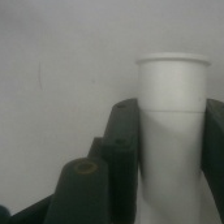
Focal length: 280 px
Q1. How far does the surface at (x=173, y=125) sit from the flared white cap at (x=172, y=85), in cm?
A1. 1.1 centimetres.

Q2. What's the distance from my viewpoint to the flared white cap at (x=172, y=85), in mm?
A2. 74 millimetres.

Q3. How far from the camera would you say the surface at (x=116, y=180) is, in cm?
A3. 6.9 centimetres.

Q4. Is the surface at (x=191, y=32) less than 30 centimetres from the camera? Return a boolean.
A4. True

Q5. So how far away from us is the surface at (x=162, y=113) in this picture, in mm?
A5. 75 millimetres.

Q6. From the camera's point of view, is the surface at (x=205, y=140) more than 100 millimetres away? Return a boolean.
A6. False

